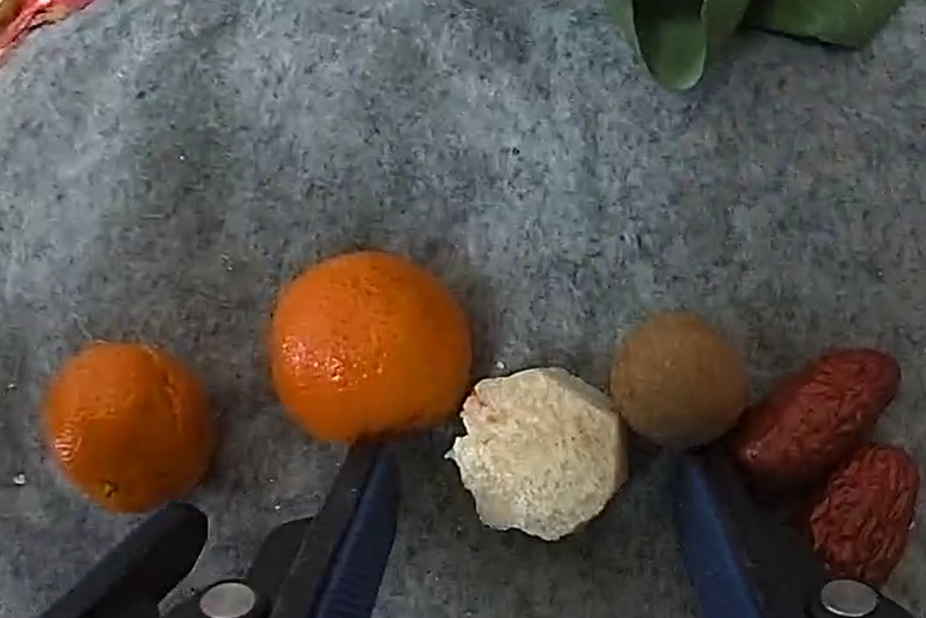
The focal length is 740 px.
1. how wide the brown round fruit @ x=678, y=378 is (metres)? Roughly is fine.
0.02 metres.
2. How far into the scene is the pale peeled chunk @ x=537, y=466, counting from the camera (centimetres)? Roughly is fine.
11 centimetres.
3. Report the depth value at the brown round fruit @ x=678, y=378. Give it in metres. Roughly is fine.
0.11 metres.
